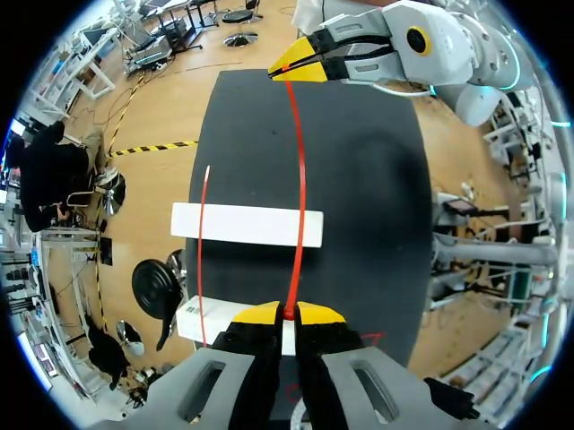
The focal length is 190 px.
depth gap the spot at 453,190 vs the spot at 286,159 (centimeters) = 94.2
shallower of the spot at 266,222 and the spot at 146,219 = spot at 266,222
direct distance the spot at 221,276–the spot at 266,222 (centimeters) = 19.9
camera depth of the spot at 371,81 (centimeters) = 13.3
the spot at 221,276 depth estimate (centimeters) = 41.3
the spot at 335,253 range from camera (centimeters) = 44.1
